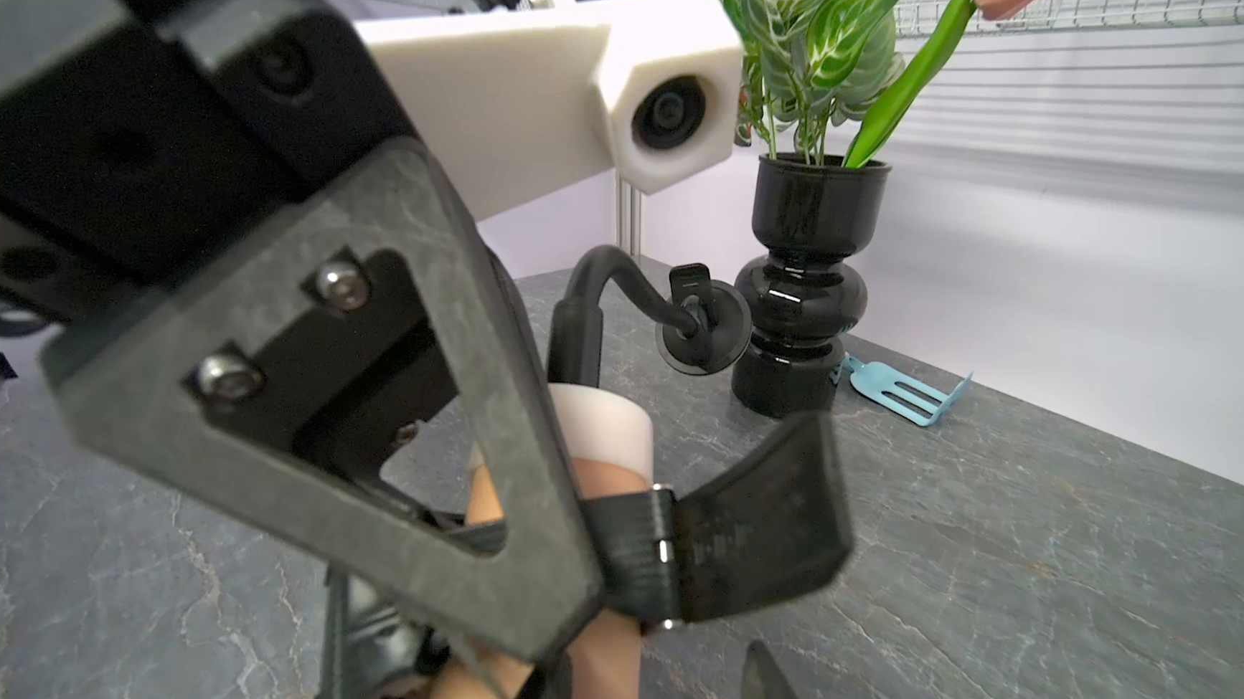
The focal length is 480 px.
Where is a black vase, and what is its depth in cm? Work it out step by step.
Position in the image: (802, 291)
Endpoints: (739, 274), (866, 296)
Span in the image = √((866 - 739)² + (296 - 274)²) = 129 px
True span ≈ 10.1 cm
Distance from the camera = focal length · true span / span in the image = 480 · 10.1 / 129 = 37.6 cm
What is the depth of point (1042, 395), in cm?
45.0
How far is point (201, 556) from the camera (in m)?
0.281
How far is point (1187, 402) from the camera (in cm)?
37.7
